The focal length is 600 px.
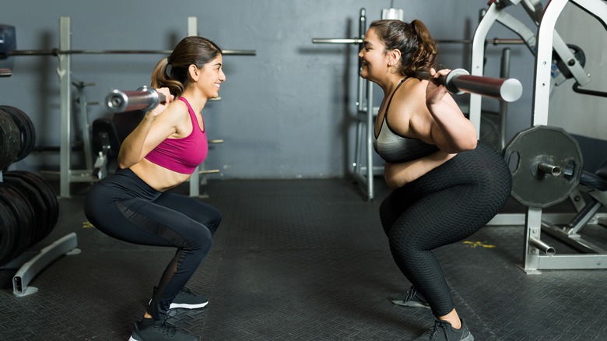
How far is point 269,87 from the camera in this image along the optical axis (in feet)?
16.3

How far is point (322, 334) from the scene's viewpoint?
83.5 inches

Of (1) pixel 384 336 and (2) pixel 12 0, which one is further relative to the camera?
(2) pixel 12 0

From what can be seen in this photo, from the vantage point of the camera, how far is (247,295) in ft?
8.20

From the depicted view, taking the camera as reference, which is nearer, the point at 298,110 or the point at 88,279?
the point at 88,279

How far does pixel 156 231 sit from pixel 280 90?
3.18 metres

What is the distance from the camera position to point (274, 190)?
4633 millimetres

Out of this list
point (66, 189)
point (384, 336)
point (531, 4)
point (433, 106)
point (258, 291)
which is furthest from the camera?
point (66, 189)

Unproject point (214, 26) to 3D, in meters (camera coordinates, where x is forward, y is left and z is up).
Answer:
(4.83, 0.72, 1.16)

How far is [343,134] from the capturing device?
5059 millimetres

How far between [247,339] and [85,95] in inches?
132

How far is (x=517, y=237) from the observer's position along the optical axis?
334 centimetres

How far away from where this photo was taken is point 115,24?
15.6ft

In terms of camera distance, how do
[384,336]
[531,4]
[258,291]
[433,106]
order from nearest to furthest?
1. [433,106]
2. [384,336]
3. [258,291]
4. [531,4]

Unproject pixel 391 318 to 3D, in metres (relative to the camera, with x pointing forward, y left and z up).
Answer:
(2.26, -0.33, -0.56)

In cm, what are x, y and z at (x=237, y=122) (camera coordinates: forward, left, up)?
(496, 55, 40)

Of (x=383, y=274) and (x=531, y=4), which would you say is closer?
(x=383, y=274)

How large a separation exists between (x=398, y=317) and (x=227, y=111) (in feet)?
9.92

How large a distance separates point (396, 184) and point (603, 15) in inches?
60.9

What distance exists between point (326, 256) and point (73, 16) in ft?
10.1

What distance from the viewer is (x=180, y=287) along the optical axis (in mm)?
1972

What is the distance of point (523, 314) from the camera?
2.28m

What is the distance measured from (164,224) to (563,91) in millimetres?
3568
